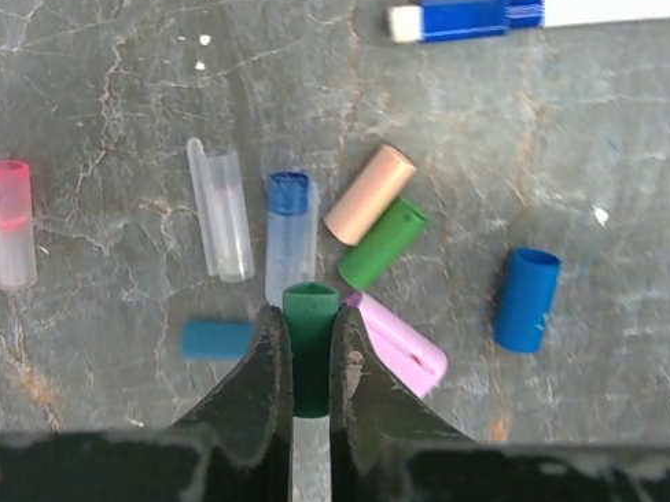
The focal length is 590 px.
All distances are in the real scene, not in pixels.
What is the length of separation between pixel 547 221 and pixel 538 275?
0.064ft

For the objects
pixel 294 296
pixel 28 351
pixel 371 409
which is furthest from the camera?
pixel 28 351

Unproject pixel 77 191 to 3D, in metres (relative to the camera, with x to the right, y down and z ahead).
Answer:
(-0.080, -0.018, 0.181)

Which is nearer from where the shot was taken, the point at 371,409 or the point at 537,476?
the point at 537,476

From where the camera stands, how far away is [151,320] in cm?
19.9

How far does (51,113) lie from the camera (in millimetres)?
172

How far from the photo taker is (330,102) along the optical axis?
17.3cm

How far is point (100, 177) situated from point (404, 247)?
9.5cm

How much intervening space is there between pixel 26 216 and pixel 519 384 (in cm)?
17.2

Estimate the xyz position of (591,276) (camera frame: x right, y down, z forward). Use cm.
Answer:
(8.4, 0.8, 19.6)

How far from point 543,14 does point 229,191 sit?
3.88 inches

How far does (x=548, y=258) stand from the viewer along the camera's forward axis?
188 mm

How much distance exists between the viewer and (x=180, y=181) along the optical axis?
0.18 m

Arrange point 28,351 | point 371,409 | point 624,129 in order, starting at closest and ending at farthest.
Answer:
point 371,409, point 624,129, point 28,351

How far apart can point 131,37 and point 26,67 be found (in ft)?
0.10

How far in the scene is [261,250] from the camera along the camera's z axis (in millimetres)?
190

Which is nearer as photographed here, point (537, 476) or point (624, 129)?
point (537, 476)

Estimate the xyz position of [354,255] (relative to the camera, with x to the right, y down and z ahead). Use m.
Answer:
(0.006, 0.001, 0.184)

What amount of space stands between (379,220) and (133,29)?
9.0 cm

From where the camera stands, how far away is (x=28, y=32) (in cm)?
16.4

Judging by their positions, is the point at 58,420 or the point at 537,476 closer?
the point at 537,476

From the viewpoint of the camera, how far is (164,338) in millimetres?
202

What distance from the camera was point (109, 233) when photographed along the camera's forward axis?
18.7 centimetres
